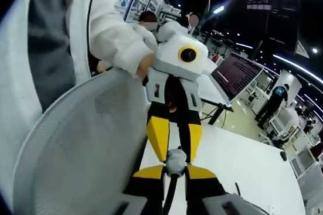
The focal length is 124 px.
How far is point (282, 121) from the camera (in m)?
1.917
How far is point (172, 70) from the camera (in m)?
0.179
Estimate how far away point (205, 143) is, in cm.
50.8
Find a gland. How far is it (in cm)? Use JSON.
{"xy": [176, 161], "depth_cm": 11.8}
